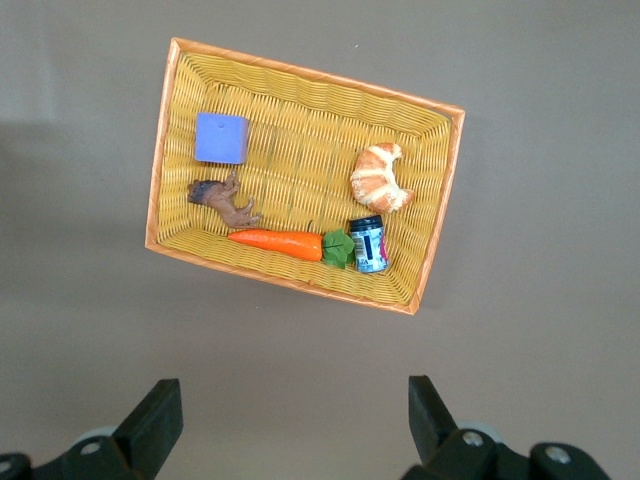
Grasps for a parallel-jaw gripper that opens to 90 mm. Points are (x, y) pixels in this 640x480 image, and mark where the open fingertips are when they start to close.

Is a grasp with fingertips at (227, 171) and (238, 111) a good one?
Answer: Yes

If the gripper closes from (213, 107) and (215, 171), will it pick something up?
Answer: Yes

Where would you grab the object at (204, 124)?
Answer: [[220, 170], [228, 111]]

